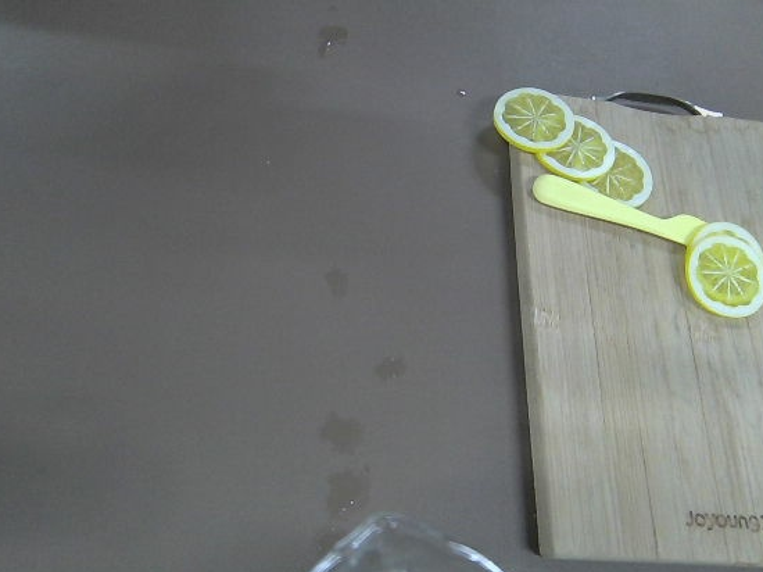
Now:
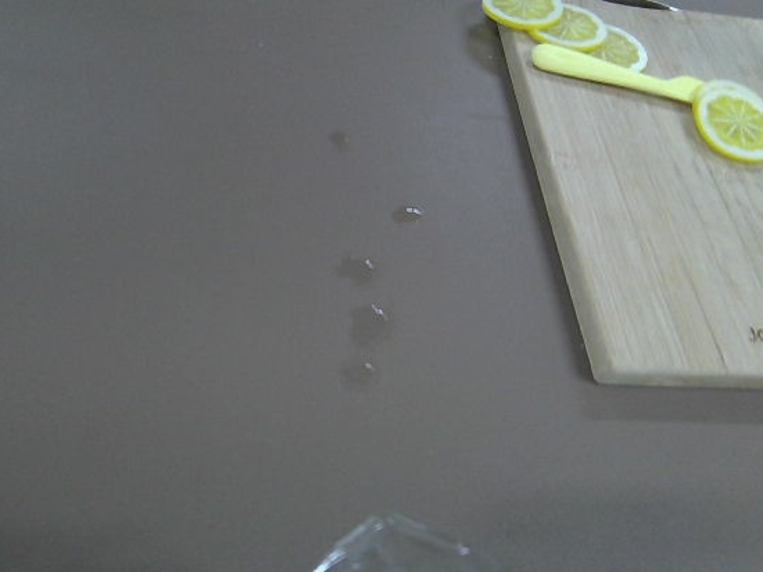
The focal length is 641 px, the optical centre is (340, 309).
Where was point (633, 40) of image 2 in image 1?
[641, 163]
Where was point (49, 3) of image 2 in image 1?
[61, 110]
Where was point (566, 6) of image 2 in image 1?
[579, 119]
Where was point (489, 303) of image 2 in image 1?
[455, 468]
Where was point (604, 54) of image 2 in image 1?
[608, 181]
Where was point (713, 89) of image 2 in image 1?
[710, 235]
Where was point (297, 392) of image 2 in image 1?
[274, 562]
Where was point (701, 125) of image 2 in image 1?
[689, 277]
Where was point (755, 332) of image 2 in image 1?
[693, 516]
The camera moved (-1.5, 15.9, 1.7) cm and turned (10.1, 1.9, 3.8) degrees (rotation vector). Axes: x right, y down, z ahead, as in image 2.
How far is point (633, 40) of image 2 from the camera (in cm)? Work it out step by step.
Match in image 1: (641, 163)
Lens distortion: small
Corrected for the turn = (641, 163) rotated by (-10.1, -1.9, -3.8) degrees = (602, 262)
Parallax in y = 262 - 40 = 222 px
Pixels from centre = 262 - 309 = -47 px
Depth = (focal length * move down - pixels from centre * move ahead) / parallax = (641 * 15.9 - (-47) * 1.7) / 222 = (10191.9 - (-79.9)) / 222 = 10271.8 / 222 = 46.3 cm
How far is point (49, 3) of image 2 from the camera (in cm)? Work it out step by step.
Match in image 1: (61, 110)
Lens distortion: small
Corrected for the turn = (61, 110) rotated by (-10.1, -1.9, -3.8) degrees = (37, 245)
Parallax in y = 245 - 3 = 242 px
Pixels from centre = 245 - 309 = -64 px
Depth = (focal length * move down - pixels from centre * move ahead) / parallax = (641 * 15.9 - (-64) * 1.7) / 242 = (10191.9 - (-108.8)) / 242 = 10300.7 / 242 = 42.6 cm
